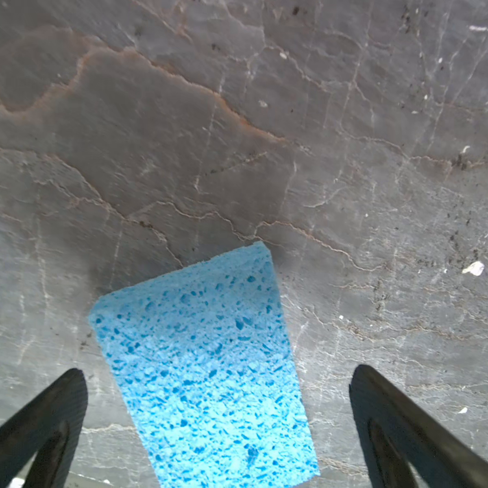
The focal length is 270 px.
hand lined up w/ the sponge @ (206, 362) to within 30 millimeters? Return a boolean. True
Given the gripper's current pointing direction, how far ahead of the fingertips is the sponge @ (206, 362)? 20 millimeters in the pointing direction.
